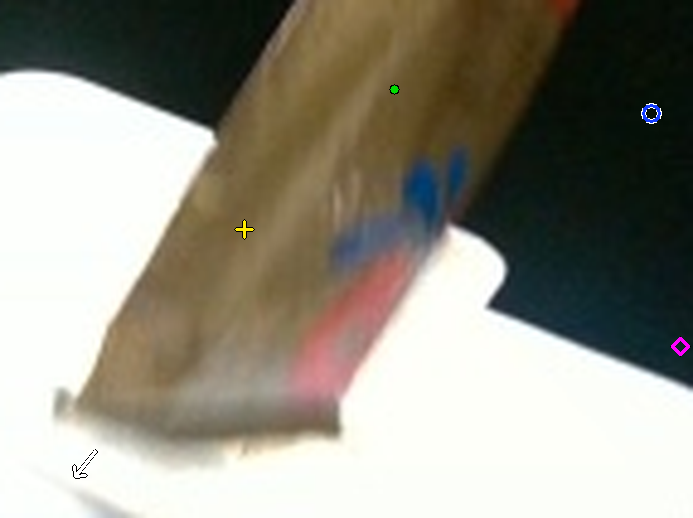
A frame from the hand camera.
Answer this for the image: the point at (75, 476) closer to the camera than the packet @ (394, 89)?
Nope

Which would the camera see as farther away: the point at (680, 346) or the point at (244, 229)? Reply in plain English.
The point at (680, 346) is more distant.

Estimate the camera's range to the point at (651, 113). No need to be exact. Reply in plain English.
Depth: 101 cm.

